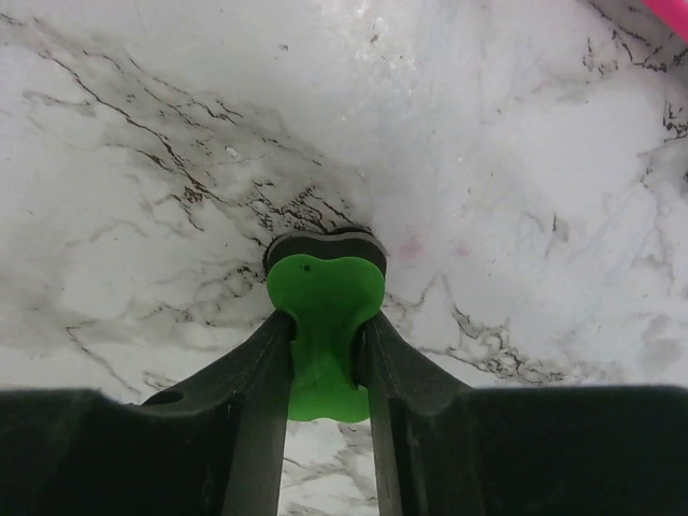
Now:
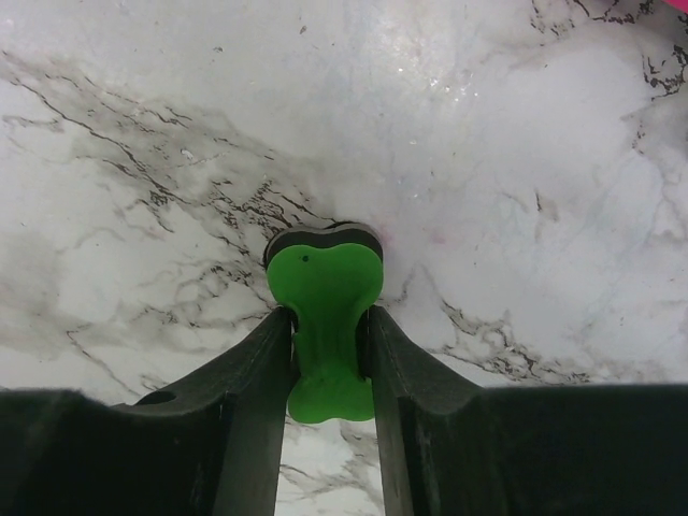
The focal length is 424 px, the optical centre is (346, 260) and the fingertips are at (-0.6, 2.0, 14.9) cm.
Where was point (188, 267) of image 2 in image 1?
[213, 266]
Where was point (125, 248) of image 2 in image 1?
[147, 244]
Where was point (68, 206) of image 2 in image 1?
[88, 196]
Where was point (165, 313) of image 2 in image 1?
[180, 311]
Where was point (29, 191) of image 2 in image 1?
[44, 177]
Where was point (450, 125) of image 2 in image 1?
[495, 147]
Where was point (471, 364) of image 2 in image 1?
[467, 364]
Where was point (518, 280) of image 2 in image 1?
[523, 291]
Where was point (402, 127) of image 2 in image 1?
[451, 145]
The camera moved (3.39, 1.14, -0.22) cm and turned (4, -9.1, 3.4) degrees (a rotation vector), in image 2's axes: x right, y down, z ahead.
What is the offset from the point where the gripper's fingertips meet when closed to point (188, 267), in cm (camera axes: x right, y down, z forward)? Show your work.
Match in image 1: (213, 266)
Lens distortion: small
Without the rotation = (213, 266) rotated by (-4, 9.1, -3.4) degrees = (285, 301)
Parallax in x = 285 - 188 = 97 px
Pixels from centre = 285 - 346 = -61 px
Depth = (focal length × move right - pixels from centre × move ahead) / parallax = (424 × 3.39 - (-61) × (-0.22)) / 97 = (1437.36 - 13.42) / 97 = 1423.94 / 97 = 14.7 cm
Right of the camera = (x - centre x) × depth / focal length = (188 - 346) × 14.7 / 424 = -5.5 cm
Down from the camera = (y - centre y) × depth / focal length = (267 - 260) × 14.7 / 424 = 0.2 cm
From the fingertips = (right, down, depth) - fingertips = (-5.5, 0.2, 14.7) - (-0.6, 2.0, 14.9) = (-4.9, -1.8, -0.2) cm
Would closing now pinch that exact spot? maybe
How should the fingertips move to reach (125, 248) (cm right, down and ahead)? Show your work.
Match in image 1: (147, 244)
Lens distortion: small
Without the rotation = (147, 244) rotated by (-4, 9.1, -3.4) degrees = (224, 283)
Parallax in x = 224 - 125 = 99 px
Pixels from centre = 224 - 346 = -122 px
Depth = (focal length × move right - pixels from centre × move ahead) / parallax = (424 × 3.39 - (-122) × (-0.22)) / 99 = (1437.36 - 26.84) / 99 = 1410.52 / 99 = 14.2 cm
Right of the camera = (x - centre x) × depth / focal length = (125 - 346) × 14.2 / 424 = -7.4 cm
Down from the camera = (y - centre y) × depth / focal length = (248 - 260) × 14.2 / 424 = -0.4 cm
From the fingertips = (right, down, depth) - fingertips = (-7.4, -0.4, 14.2) - (-0.6, 2.0, 14.9) = (-6.8, -2.4, -0.7) cm
Would closing now pinch that exact spot? no
